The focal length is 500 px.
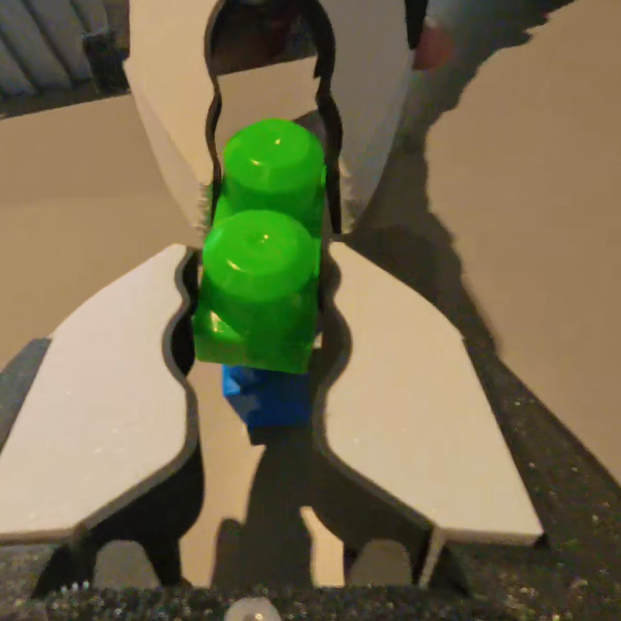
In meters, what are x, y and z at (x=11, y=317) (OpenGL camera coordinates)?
(-0.171, -0.004, -0.264)

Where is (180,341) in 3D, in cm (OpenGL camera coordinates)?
(-2.7, -0.6, -9.9)

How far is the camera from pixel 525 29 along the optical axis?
32.9 cm

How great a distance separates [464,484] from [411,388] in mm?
18

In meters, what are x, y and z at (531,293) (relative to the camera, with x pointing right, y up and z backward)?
(0.095, 0.008, -0.233)

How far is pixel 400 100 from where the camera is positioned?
5.78 inches

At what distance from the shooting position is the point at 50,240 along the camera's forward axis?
0.954 feet

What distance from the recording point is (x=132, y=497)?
0.064 metres

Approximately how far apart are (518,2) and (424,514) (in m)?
0.384

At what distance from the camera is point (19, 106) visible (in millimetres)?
374

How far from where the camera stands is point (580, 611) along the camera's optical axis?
0.193 ft

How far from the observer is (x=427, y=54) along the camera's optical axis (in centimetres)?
33.1

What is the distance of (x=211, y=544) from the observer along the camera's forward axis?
19.3cm

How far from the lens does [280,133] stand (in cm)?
13.0
